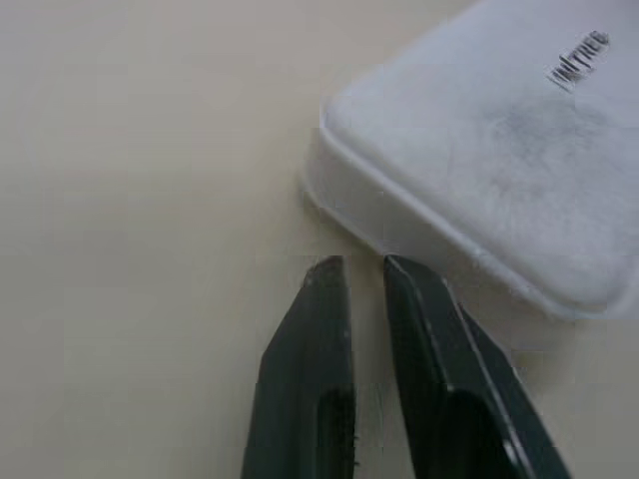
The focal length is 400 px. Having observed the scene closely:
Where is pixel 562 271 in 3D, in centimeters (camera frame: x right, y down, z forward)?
(4.8, 0.6, 7.7)

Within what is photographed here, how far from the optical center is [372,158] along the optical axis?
0.302 ft

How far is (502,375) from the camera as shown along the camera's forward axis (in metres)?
0.060

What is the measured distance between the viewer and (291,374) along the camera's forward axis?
0.060 meters

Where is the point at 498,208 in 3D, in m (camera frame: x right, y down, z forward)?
(0.038, -0.007, 0.084)

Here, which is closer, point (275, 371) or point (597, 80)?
point (275, 371)

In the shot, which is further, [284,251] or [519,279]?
[284,251]

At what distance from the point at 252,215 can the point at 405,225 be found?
46 mm

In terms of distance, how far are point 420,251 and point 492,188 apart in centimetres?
2.1

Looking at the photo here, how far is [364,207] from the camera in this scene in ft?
0.327

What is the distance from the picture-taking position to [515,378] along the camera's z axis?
6.0 cm

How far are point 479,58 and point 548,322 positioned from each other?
0.076 meters

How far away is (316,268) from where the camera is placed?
8.2 cm

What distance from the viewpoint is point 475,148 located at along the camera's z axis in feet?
0.303

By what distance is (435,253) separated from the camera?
0.090 metres

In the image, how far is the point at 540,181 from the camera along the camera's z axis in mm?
90

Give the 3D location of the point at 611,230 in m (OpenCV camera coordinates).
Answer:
(0.064, -0.002, 0.085)

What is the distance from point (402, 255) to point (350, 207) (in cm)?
1.8

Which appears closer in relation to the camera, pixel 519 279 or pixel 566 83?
pixel 519 279
